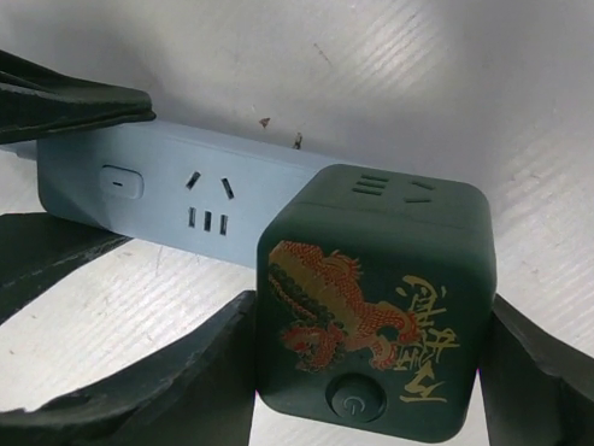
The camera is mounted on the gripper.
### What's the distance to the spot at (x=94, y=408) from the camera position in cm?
7.1 centimeters

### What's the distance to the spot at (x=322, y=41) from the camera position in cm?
19.9 centimeters

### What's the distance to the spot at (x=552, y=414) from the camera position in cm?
7.5 centimeters

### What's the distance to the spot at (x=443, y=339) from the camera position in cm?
11.2 centimeters

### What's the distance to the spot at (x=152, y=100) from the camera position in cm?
22.5 centimeters

